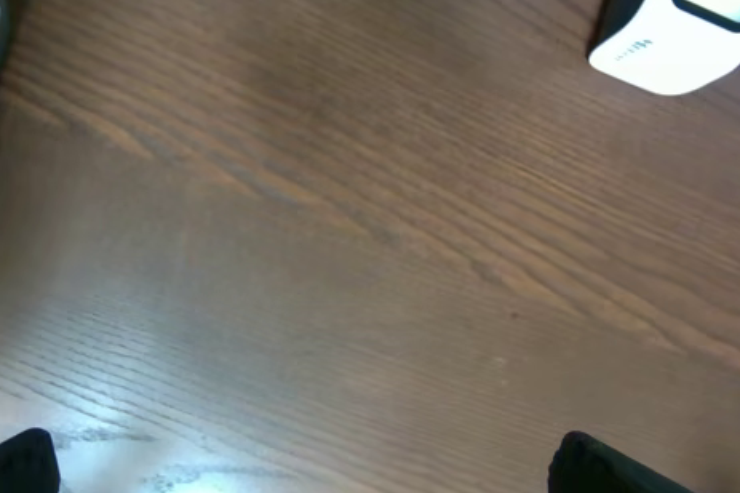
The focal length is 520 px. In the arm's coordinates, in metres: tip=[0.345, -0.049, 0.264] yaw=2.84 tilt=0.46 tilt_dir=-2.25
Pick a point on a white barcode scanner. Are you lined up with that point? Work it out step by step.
White barcode scanner: pixel (678, 32)
Spot straight below the gripper: (227, 311)
Error right in the picture ≈ 0.298 m
Error up in the picture ≈ 0.193 m
Picture right, in the arm's axes = (cos(yaw), sin(yaw)) = (cos(2.84), sin(2.84)) = (-0.955, 0.297)
Picture up, in the arm's axes = (-sin(yaw), cos(yaw)) = (-0.297, -0.955)
Move = error right × picture right + error up × picture up = 0.298 × (-0.955, 0.297) + 0.193 × (-0.297, -0.955) = (-0.342, -0.096) m
New position = tip + move = (0.345, -0.049) + (-0.342, -0.096) = (0.003, -0.145) m
Length of the move = √((-0.342)² + (-0.096)²) = 0.355 m
Lined up (within 0.02 m)? 0.355 ≥ 0.02, so no
